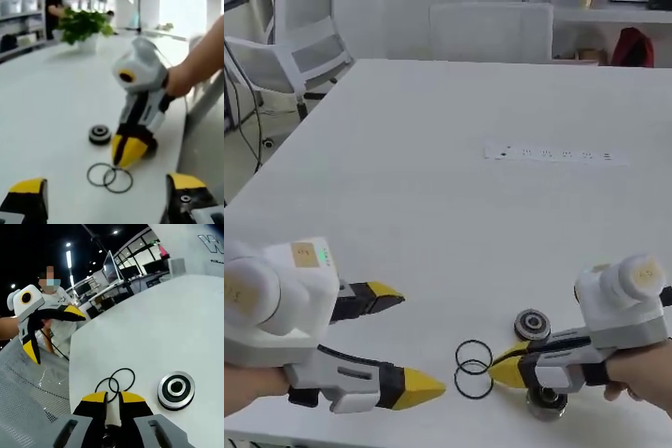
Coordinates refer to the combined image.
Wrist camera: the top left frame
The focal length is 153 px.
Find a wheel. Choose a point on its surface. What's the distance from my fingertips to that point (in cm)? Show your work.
Where the fingertips would meet: at (108, 180), depth: about 11.6 cm
Wheel: at (100, 134), depth: about 27.0 cm
Ahead = object depth - fingertip depth = 27.0 - 11.6 = 15.4 cm
Right of the fingertips: about -1.1 cm
Down from the fingertips: about -1.4 cm
Straight-line distance = sqrt(ahead^2 + right^2 + down^2) = sqrt(15.4^2 + (-1.1)^2 + (-1.4)^2) = 15.5 cm
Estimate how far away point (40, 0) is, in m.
1.965
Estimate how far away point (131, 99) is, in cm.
27.1
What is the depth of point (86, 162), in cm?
24.1
